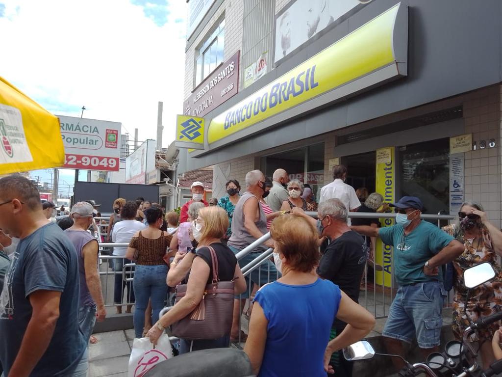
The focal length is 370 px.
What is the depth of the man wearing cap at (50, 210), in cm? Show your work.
Edge pixels: (49, 201), (49, 220)
Actual size ≈ 31.0 cm
Size in the image = 220 - 201 = 19 px
Depth = focal length × actual size / size in the image = 370 × 31.0 / 19 = 603.7 cm
